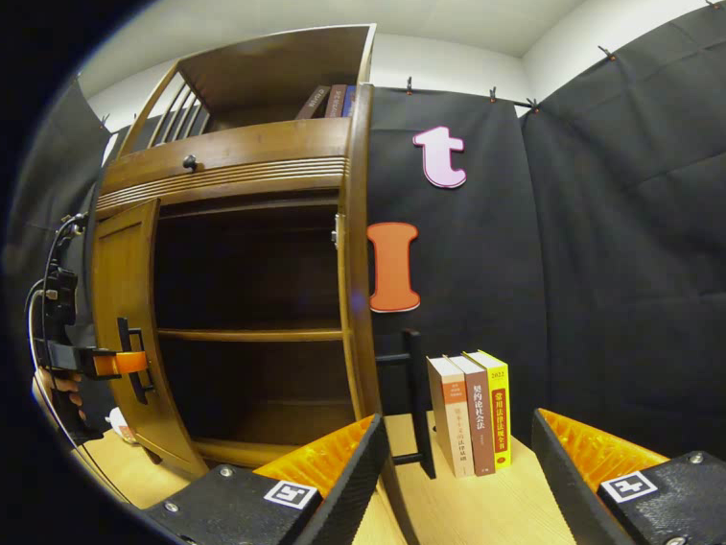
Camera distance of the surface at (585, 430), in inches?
approximately 3.4 inches
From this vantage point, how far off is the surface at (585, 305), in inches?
approximately 33.9 inches
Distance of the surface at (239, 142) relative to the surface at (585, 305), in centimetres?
approximately 115.5 centimetres
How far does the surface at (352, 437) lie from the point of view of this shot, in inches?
approximately 4.9 inches
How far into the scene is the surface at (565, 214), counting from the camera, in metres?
approximately 0.975 metres
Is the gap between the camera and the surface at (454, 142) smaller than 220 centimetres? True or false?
true
